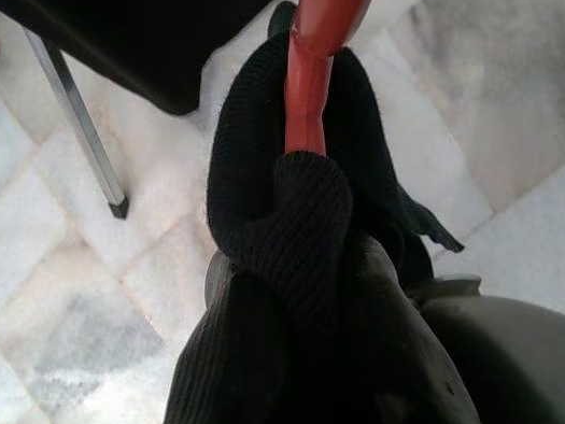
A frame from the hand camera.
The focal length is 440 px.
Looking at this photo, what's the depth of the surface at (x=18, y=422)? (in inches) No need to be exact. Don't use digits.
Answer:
twenty-nine inches
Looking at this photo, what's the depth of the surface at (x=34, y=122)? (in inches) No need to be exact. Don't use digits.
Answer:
thirty inches
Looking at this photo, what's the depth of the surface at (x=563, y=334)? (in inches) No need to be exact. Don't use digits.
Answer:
four inches
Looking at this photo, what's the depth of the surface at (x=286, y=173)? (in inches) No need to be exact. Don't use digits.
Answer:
three inches
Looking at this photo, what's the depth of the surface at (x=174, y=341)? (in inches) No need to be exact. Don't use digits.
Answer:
twenty-seven inches
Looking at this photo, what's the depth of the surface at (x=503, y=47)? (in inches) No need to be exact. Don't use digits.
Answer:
twenty-five inches
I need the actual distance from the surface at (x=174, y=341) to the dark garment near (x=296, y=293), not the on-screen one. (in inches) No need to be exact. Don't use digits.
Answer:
twenty-seven inches
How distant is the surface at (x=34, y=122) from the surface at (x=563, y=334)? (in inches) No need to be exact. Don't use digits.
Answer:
thirty-four inches
